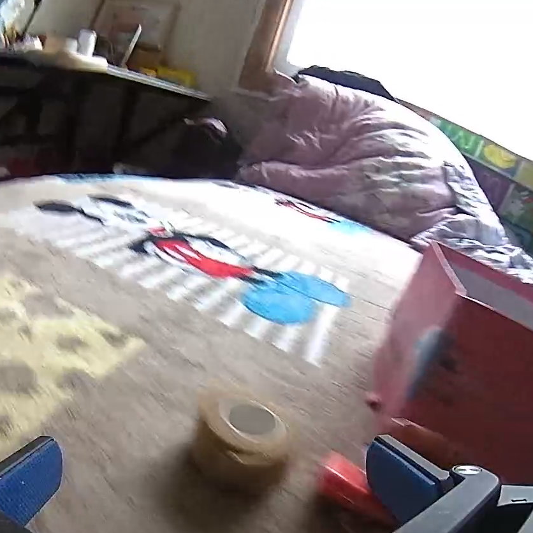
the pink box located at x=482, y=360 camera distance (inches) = 8.4
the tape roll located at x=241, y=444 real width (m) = 0.041
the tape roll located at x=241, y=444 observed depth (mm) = 192
